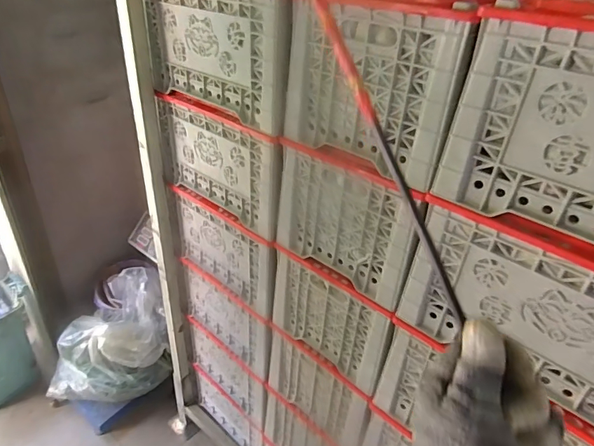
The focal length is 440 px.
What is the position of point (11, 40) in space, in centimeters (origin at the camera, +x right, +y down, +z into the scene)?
(-86.8, -55.5, 127.0)

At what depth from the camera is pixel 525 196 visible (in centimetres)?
56.5

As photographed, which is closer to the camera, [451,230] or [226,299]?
[451,230]

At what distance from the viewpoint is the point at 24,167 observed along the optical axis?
144.2 cm

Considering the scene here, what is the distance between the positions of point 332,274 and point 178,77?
536 millimetres

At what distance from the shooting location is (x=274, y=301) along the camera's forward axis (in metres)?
1.042

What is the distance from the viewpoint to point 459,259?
654 mm

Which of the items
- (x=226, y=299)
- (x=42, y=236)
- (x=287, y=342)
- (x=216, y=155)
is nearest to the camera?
(x=216, y=155)

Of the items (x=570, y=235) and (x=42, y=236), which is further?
(x=42, y=236)

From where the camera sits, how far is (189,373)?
5.262 ft

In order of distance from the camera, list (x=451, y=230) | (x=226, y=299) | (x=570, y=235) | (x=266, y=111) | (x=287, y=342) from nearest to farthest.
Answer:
(x=570, y=235) → (x=451, y=230) → (x=266, y=111) → (x=287, y=342) → (x=226, y=299)

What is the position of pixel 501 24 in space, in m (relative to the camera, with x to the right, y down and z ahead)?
(0.223, -0.218, 0.501)

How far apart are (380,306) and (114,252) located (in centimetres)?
139.6

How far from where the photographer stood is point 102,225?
175.6 cm

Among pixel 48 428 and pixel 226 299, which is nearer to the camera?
pixel 226 299

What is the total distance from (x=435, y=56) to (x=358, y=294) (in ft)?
1.430

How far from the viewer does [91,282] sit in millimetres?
1791

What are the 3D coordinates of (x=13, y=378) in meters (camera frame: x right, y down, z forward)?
(-1.185, 0.649, 1.746)

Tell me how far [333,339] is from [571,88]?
2.093 feet

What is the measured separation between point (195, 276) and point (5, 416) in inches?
46.81

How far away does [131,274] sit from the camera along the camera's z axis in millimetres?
1713

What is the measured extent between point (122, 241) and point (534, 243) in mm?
1655

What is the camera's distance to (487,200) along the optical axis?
599mm
